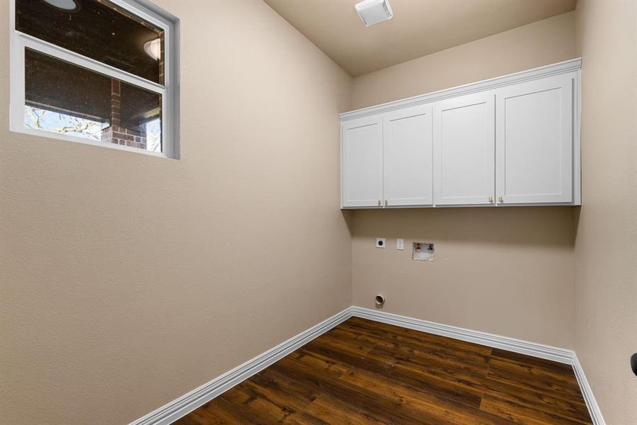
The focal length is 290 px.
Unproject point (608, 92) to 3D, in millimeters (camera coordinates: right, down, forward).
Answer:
(1540, -637, 1556)

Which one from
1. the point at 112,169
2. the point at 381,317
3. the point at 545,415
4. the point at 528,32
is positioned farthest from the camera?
the point at 381,317

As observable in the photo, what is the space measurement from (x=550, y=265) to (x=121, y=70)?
3.51 m

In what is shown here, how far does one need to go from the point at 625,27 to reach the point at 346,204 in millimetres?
2470

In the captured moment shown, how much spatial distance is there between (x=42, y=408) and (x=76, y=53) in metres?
1.70

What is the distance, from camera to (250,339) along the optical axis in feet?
7.60

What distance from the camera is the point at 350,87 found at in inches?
146

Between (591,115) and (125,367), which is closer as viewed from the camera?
(125,367)

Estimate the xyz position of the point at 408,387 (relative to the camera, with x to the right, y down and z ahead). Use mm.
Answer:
(649, 1260, 2105)

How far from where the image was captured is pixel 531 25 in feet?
8.75

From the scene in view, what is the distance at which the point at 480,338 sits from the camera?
9.29 ft

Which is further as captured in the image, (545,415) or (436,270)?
(436,270)

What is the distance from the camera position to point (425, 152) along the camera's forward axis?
2895mm

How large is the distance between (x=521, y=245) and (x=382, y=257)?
136 cm

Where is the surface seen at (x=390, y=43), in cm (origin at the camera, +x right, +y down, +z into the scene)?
(73, -171, 297)

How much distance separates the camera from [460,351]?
8.75ft

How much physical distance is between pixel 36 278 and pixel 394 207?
2.72 metres

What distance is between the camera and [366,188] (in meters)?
3.25

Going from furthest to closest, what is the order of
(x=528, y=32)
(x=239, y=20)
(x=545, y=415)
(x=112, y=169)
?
(x=528, y=32) > (x=239, y=20) > (x=545, y=415) > (x=112, y=169)

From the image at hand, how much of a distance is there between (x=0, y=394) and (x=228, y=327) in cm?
115

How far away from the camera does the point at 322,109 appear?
3.18m

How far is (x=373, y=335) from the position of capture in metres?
3.03

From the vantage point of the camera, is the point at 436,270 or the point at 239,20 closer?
the point at 239,20
